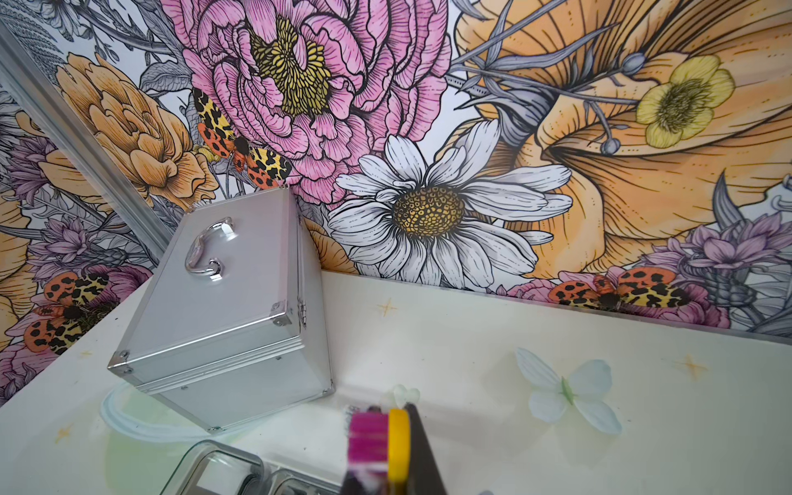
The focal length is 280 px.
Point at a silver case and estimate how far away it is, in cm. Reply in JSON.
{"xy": [232, 308], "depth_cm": 26.5}
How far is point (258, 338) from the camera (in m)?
0.261
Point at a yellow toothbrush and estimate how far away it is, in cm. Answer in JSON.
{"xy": [398, 446], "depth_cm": 7.1}
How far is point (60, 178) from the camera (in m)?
0.494
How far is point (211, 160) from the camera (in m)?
0.450
